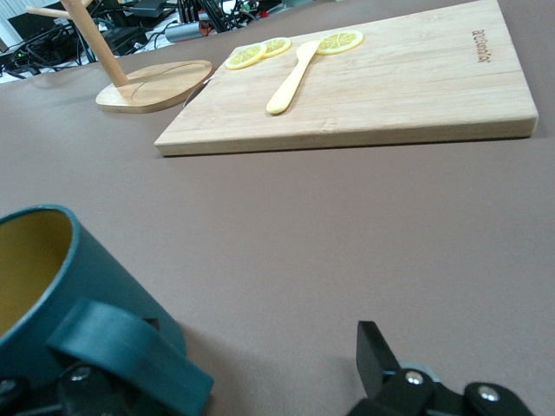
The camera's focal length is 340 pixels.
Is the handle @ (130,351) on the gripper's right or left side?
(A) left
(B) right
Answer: (A) left
